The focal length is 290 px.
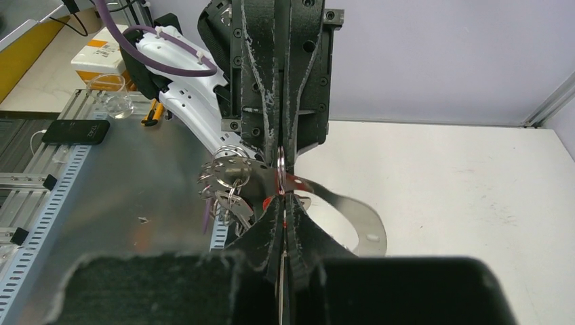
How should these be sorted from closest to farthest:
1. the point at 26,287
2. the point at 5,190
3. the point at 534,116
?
the point at 26,287 < the point at 5,190 < the point at 534,116

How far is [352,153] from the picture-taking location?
722mm

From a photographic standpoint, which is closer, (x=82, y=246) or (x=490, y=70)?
(x=82, y=246)

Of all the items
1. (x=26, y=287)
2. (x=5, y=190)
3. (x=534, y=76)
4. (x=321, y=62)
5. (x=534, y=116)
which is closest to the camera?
(x=321, y=62)

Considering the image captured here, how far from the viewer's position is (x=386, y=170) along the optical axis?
69.4cm

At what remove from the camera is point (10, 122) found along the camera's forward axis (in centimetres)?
177.1

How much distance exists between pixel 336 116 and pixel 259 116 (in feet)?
2.186

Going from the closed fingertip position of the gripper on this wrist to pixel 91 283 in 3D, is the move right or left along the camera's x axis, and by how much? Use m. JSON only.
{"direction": "left", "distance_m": 0.020}

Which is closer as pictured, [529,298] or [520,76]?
[529,298]

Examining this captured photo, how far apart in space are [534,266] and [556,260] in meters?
0.051

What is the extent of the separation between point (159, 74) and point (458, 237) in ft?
2.122

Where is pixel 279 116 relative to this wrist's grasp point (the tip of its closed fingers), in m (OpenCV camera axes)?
(-0.003, -0.043, 0.004)

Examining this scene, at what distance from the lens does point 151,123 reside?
29.42 inches

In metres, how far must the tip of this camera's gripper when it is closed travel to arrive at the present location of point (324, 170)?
0.548

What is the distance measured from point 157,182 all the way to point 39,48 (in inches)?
88.77

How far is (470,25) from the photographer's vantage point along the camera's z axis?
621mm

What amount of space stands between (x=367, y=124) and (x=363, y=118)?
7.2 cm

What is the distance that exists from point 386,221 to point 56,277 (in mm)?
657

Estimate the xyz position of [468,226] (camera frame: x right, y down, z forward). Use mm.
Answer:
(384, 131, 619)

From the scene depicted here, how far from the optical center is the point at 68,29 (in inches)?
90.95

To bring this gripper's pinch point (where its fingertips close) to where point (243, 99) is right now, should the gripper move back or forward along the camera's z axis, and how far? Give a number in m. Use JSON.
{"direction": "forward", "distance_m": 0.048}

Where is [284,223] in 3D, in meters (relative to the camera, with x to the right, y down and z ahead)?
(-0.001, 0.021, 0.107)

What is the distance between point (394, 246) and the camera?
0.591 metres

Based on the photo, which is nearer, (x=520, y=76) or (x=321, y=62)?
(x=321, y=62)

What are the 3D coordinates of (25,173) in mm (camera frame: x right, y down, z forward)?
(-583, 19, 643)

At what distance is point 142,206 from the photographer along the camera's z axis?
0.628 m

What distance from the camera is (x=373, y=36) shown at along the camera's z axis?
653 mm
